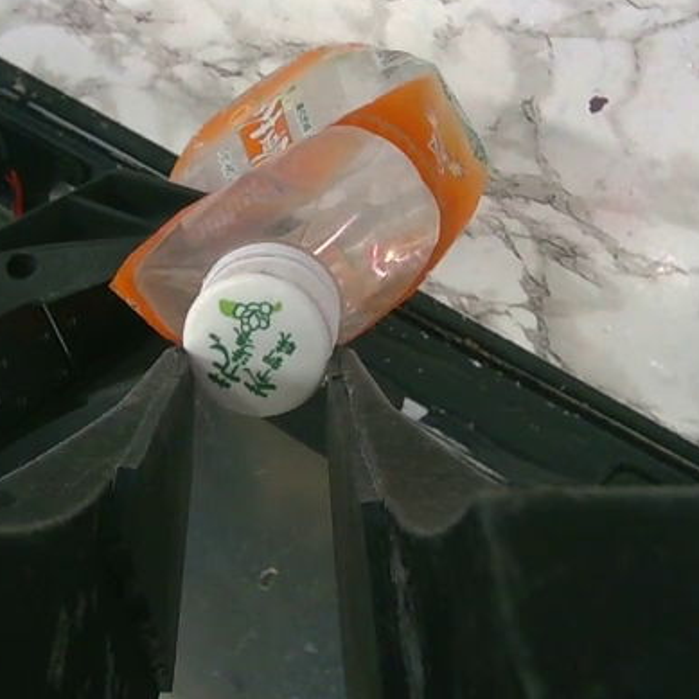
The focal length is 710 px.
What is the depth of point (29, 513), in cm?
6.7
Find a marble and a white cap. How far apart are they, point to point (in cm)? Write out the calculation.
Marble: at (635, 6), depth ≈ 34.0 cm
White cap: at (263, 320), depth ≈ 13.2 cm
Difference in the image plane ≈ 22.1 cm
Depth difference = 34.0 − 13.2 = 20.8 cm
Total distance = √(difference in the image plane² + depth difference²) = √(22.1² + 20.8²) = 30.3 cm
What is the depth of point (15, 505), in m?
0.070
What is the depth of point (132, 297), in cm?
19.8
